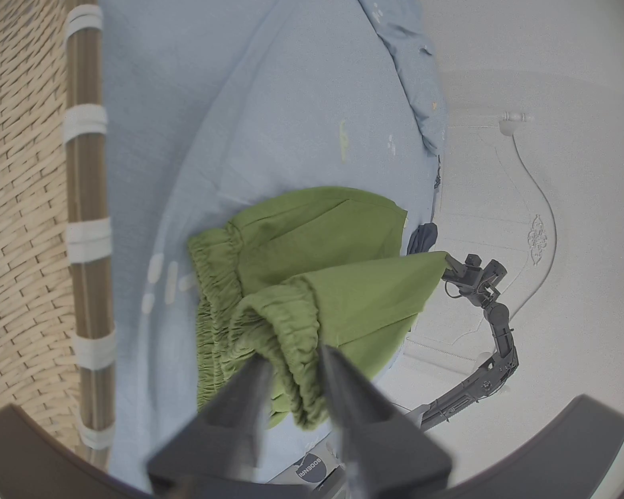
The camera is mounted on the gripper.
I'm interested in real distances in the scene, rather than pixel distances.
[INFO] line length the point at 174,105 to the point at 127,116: 1.1 in
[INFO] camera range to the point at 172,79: 3.1 in
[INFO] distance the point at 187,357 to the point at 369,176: 12.6 in
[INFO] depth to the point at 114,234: 3.0 in
